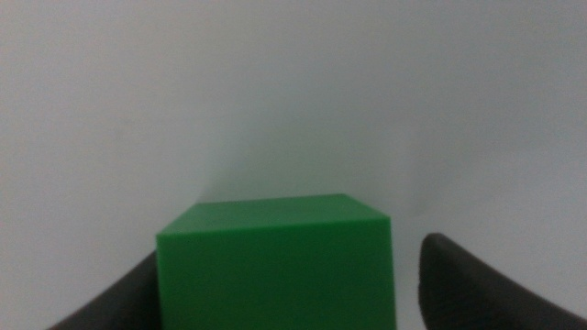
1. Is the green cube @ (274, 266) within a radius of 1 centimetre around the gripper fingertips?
No
